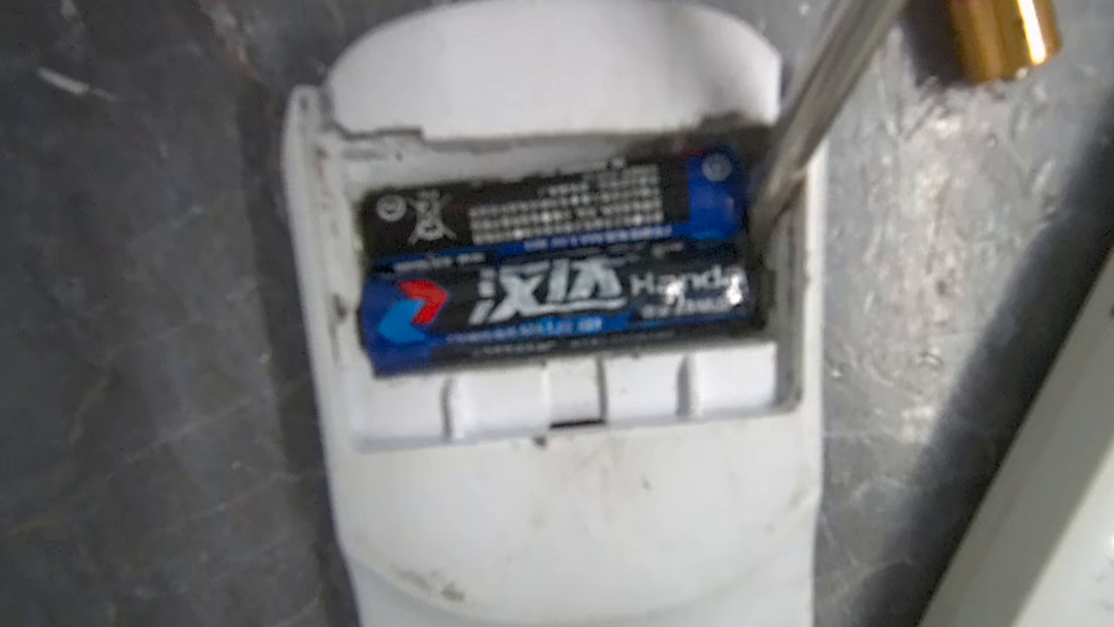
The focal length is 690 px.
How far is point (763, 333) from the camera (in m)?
0.079
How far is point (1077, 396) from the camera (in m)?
0.089
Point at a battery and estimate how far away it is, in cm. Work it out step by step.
Location: (661, 290)
Edge pixels: (361, 326), (751, 279)
Apparent size = √((751 - 361)² + (326 - 279)²) = 393 px
True size ≈ 4.2 cm
Depth = focal length · true size / apparent size = 690 · 4.2 / 393 = 7.4 cm
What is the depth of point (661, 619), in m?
0.081
